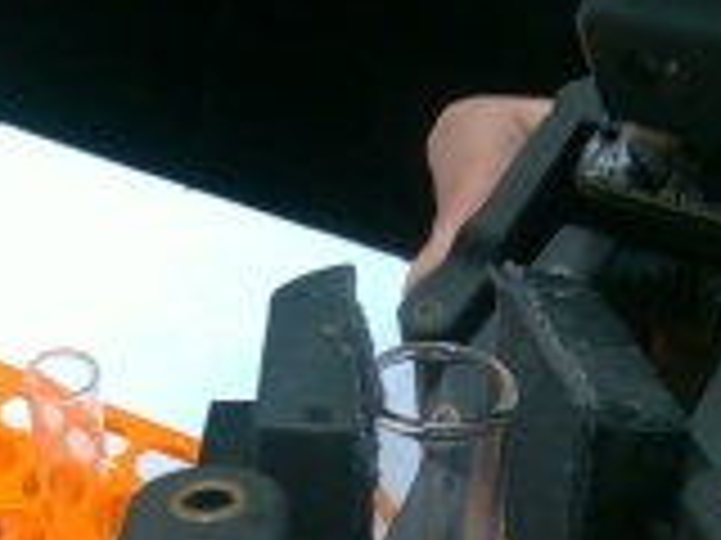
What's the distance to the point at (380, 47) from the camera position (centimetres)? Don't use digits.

one hundred nine centimetres

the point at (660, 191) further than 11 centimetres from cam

yes

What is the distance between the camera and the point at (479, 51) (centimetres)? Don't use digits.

one hundred six centimetres

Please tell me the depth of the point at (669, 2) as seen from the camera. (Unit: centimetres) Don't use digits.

fifteen centimetres

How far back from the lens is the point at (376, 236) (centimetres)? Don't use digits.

one hundred seventeen centimetres

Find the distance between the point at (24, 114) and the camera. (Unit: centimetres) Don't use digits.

one hundred thirty-one centimetres

